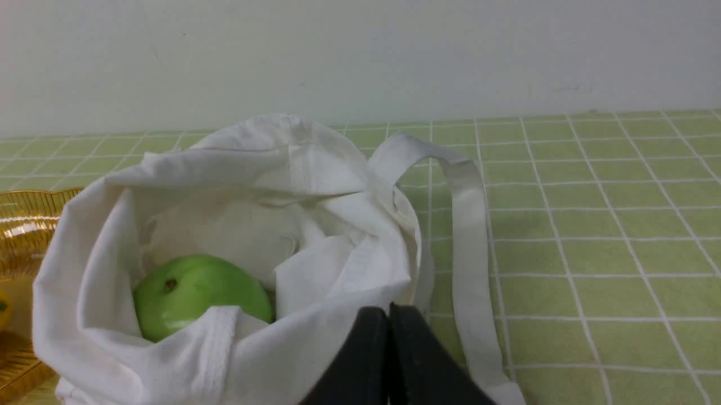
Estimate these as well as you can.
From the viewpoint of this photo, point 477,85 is 58 centimetres away.
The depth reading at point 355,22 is 54 centimetres.
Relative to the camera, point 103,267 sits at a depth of 25 centimetres.
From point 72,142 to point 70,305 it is 50 centimetres.
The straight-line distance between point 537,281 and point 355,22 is 33 centimetres.
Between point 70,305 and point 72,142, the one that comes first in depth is point 70,305.
